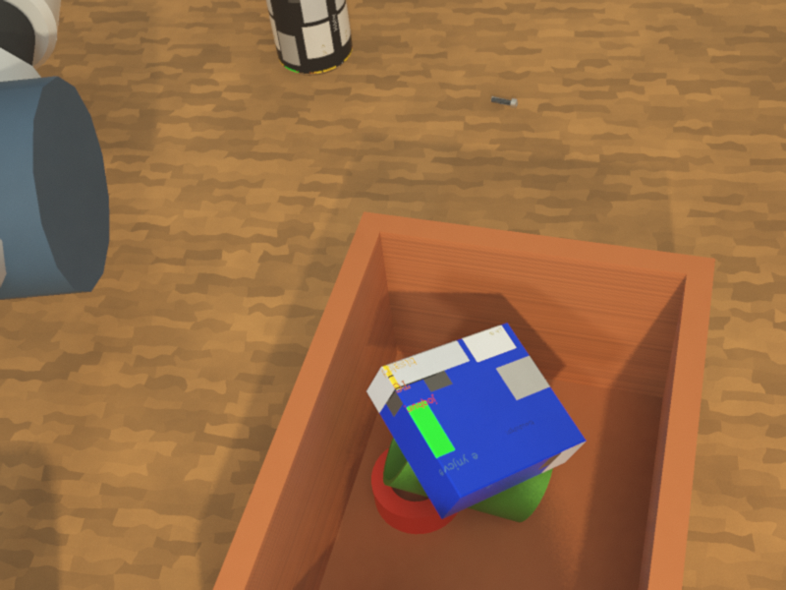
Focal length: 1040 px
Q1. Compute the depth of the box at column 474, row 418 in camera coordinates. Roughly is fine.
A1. 515 mm

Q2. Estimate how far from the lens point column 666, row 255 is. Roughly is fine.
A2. 567 mm

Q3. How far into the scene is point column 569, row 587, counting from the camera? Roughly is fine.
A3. 571 mm

